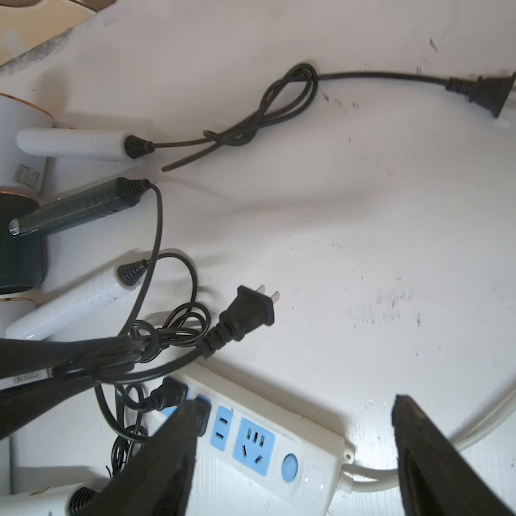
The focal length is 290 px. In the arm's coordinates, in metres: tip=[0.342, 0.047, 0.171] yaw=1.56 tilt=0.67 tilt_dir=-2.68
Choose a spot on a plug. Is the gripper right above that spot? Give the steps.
Plug: at (488, 90)
Spot straight below the gripper: (355, 341)
Gap right in the image ≈ 0.104 m
Gap up in the image ≈ 0.180 m
Image right, in the arm's axes = (cos(yaw), sin(yaw)) = (cos(1.56), sin(1.56)) = (0.011, 1.000)
Image up, in the arm's axes = (-sin(yaw), cos(yaw)) = (-1.000, 0.011)
Move = gap right × image right + gap up × image up = 0.104 × (0.011, 1.000) + 0.180 × (-1.000, 0.011) = (-0.179, 0.106) m
New position = tip + move = (0.342, 0.047) + (-0.179, 0.106) = (0.163, 0.153) m
Distance to move = √((-0.179)² + 0.106²) = 0.208 m
Lined up (within 0.02 m)? 0.208 ≥ 0.02, so no
